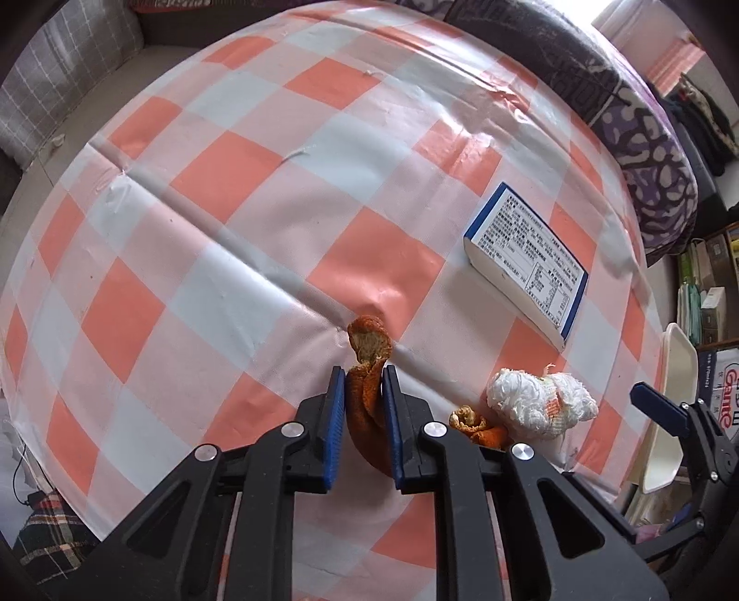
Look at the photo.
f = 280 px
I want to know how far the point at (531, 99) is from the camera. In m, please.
0.201 meters
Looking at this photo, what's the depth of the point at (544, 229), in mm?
150 millimeters
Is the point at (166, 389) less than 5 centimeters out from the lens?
nope
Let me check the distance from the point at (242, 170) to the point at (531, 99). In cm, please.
29.0 centimeters
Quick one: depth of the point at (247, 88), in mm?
157 millimeters
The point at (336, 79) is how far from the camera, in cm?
16.9 centimeters
